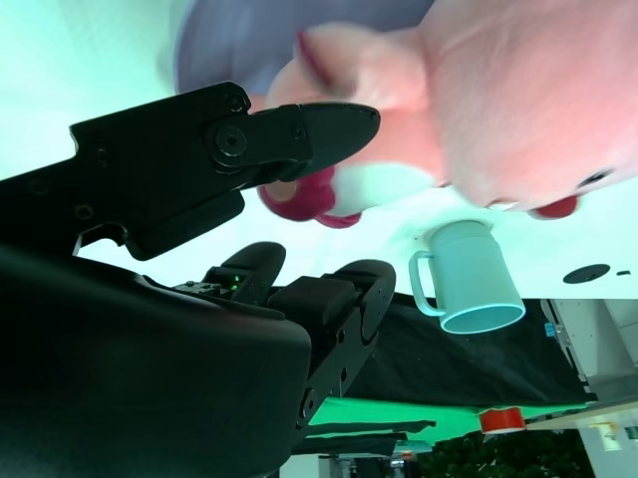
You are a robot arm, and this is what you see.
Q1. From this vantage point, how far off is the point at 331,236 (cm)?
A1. about 40.5 cm

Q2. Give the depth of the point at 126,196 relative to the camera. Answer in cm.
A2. about 7.1 cm

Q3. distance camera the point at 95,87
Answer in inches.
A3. about 9.6 in

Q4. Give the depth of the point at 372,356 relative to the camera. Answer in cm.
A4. about 76.4 cm

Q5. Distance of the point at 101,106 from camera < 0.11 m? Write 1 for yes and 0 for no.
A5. 0

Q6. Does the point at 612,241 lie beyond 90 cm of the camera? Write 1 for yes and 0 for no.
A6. 0

